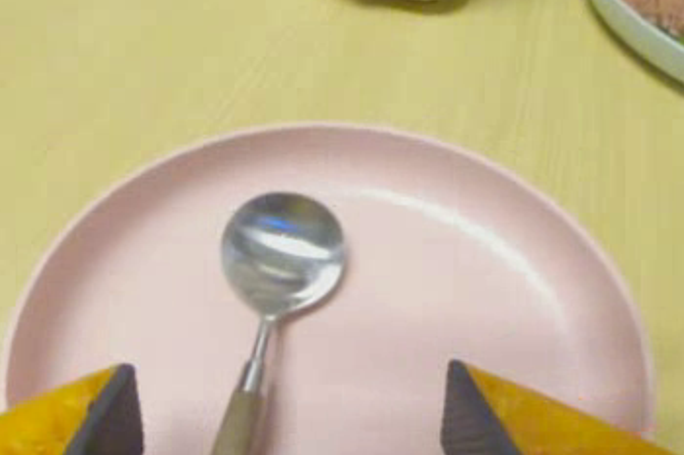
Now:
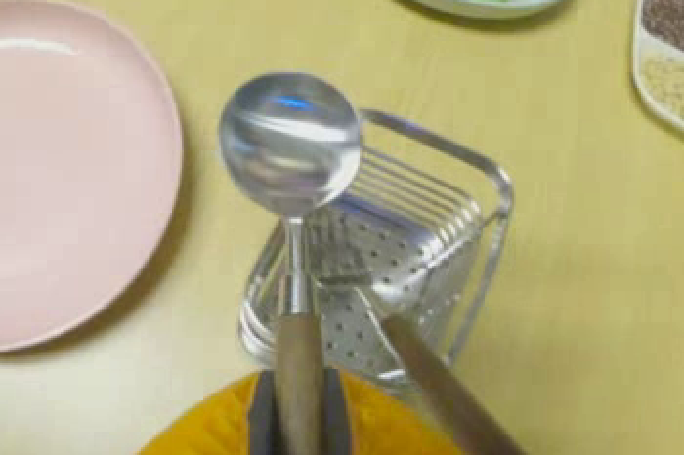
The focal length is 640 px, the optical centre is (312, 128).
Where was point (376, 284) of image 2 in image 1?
out of view
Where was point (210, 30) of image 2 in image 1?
[543, 155]
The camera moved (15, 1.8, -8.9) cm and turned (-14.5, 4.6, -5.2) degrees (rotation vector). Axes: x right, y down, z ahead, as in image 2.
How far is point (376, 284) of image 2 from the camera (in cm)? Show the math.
Match in image 1: out of view, so can't triangulate
Depth by eye ≈ 29.8 cm
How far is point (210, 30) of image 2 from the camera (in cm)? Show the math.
Match in image 1: (543, 155)
Lens distortion: too large to triangulate
Depth by eye ≈ 38.3 cm
